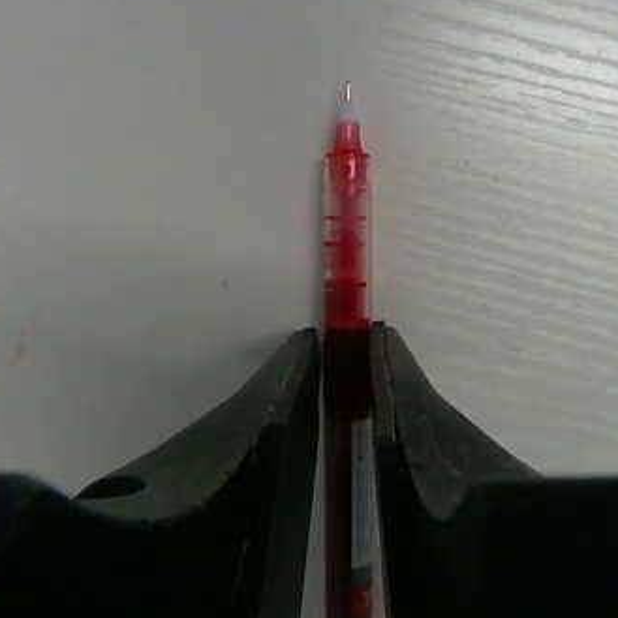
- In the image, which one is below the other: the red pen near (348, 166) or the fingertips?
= The fingertips
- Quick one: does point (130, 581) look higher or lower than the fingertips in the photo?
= Lower
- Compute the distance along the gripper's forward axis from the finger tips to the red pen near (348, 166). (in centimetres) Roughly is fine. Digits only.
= 3
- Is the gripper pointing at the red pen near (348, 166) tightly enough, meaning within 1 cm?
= No
